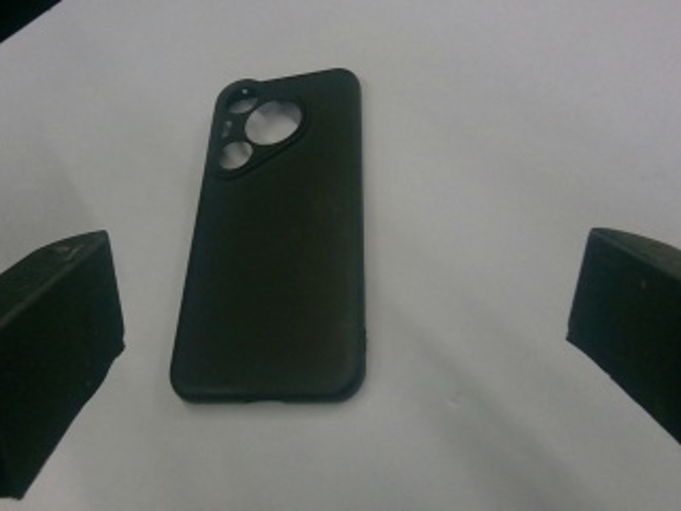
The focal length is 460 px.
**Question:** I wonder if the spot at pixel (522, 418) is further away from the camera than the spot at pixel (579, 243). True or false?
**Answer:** false

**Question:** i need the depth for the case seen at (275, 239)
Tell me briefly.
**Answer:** Around 19.7 cm.

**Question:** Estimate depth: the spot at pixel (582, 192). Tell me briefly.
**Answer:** Somewhere near 19.3 cm.

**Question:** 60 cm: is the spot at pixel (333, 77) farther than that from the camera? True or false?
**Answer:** false

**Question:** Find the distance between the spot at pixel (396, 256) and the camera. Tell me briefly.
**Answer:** Close to 19.5 cm.

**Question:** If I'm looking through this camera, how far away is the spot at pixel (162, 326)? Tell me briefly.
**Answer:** It's roughly 19.9 cm from the lens.

